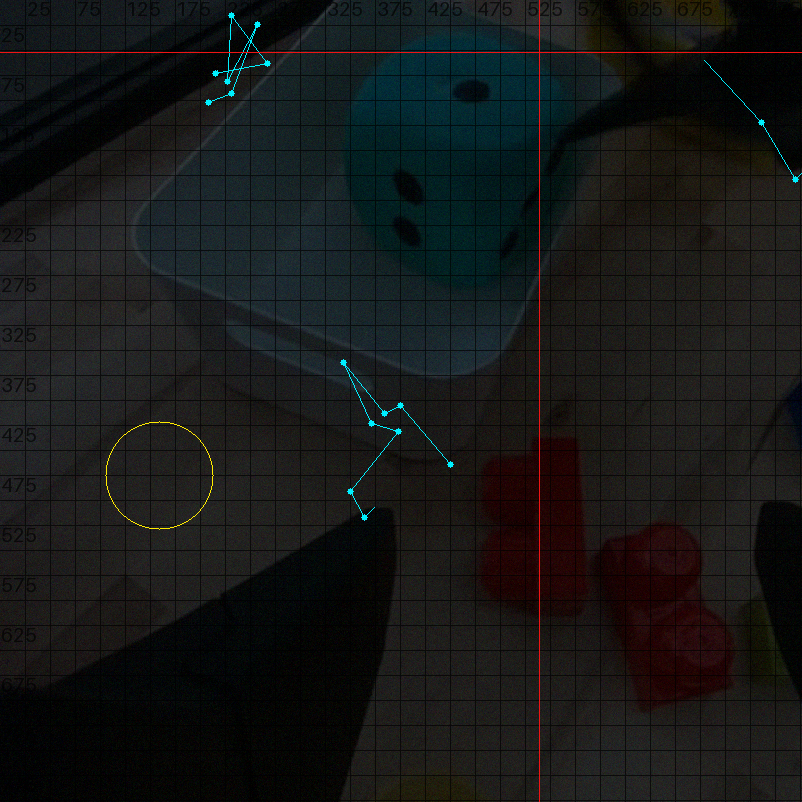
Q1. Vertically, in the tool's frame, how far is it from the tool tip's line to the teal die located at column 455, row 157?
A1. up by 5.2 cm

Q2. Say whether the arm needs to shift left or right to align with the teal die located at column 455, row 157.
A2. left

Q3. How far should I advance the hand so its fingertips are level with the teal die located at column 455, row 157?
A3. 20.8 cm

